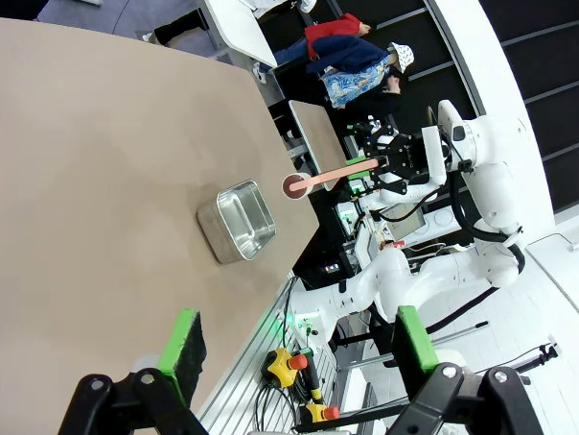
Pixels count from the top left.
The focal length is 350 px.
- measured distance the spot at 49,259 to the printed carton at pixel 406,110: not in the image
